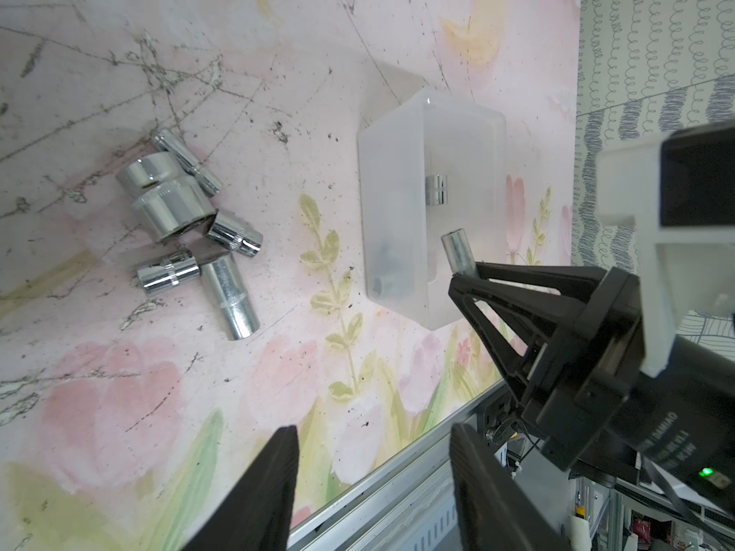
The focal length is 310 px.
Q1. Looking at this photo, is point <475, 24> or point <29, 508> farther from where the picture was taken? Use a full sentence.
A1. Between point <29, 508> and point <475, 24>, the one that lies farther from the camera is point <475, 24>.

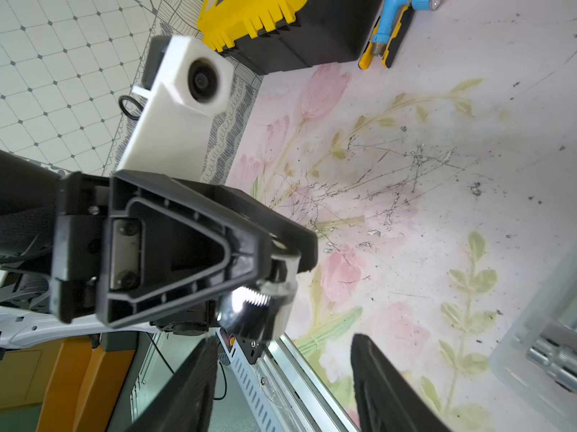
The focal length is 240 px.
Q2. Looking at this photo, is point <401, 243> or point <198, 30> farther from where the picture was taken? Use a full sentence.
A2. Between point <198, 30> and point <401, 243>, the one that lies farther from the camera is point <198, 30>.

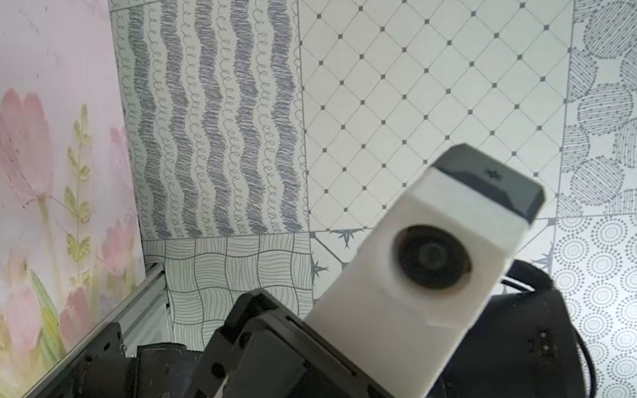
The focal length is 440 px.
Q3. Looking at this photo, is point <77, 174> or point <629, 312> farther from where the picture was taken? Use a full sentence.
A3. Between point <629, 312> and point <77, 174>, the one that lies farther from the camera is point <629, 312>.

